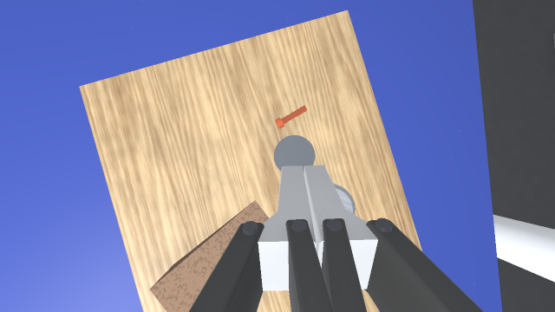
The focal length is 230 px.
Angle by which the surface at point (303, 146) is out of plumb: 90 deg
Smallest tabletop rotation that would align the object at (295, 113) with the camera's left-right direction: 31 deg
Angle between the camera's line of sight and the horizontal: 88 deg
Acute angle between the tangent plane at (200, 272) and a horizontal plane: 24 deg
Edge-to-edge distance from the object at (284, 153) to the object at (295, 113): 1.7 centimetres
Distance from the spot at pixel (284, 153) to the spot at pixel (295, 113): 6.5 centimetres
